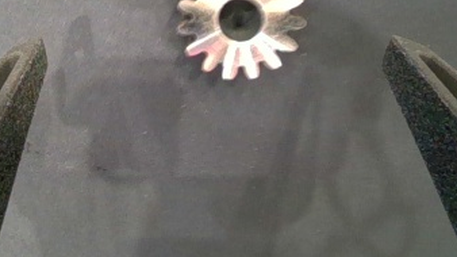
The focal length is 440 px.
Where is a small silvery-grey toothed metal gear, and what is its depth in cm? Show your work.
Location: (239, 20)
Endpoints: (185, 19), (290, 13)
Size in the image = sqrt((290 - 185)^2 + (19 - 13)^2) = 105 px
Physical size: about 3.6 cm
Distance from the camera = focal length * physical size / size in the image = 440 * 3.6 / 105 = 15.1 cm
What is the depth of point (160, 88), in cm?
18.4
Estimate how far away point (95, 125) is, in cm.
19.2
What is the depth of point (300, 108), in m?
0.18
